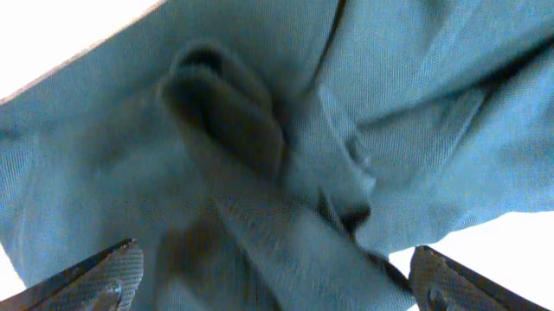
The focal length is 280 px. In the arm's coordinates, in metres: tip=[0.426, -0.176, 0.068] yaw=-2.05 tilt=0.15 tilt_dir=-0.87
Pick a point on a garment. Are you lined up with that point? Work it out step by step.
Garment: pixel (260, 119)
Spot straight below the gripper: (274, 250)
Offset right in the picture ≈ -0.004 m
Offset up in the picture ≈ 0.038 m
Picture right, in the arm's axes = (cos(yaw), sin(yaw)) = (cos(-2.05), sin(-2.05)) = (-0.461, -0.887)
Picture up, in the arm's axes = (-sin(yaw), cos(yaw)) = (0.887, -0.461)
Move = offset right · picture right + offset up · picture up = -0.004 · (-0.461, -0.887) + 0.038 · (0.887, -0.461) = (0.036, -0.014) m
Target = tip + move = (0.426, -0.176) + (0.036, -0.014) = (0.462, -0.190) m
Distance to move = √(0.036² + (-0.014)²) = 0.039 m
Lined up (within 0.02 m)? 0.039 ≥ 0.02, so no
